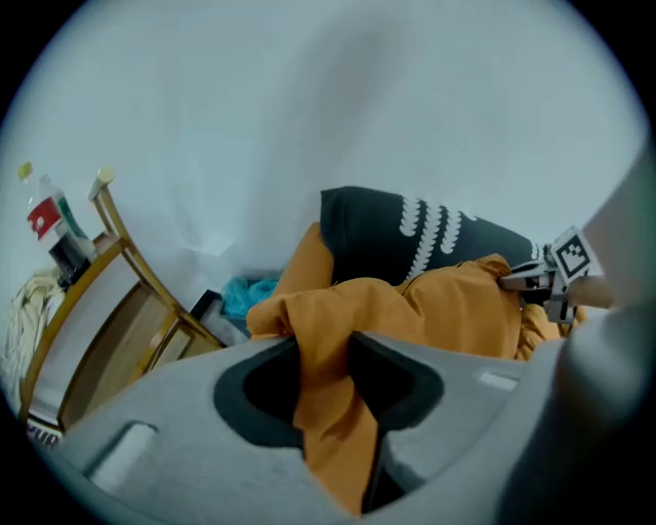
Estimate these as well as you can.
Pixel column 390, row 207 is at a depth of 35.9 cm.
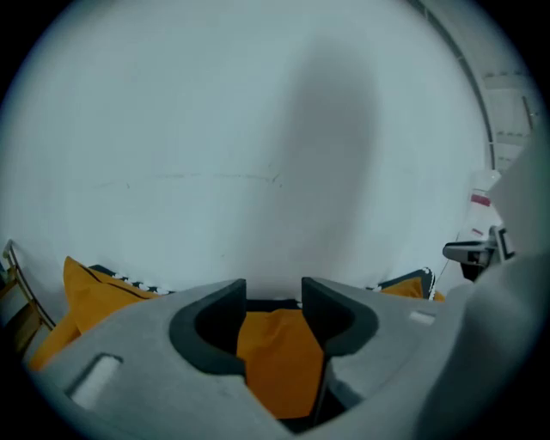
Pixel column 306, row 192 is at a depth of 24.0 cm.
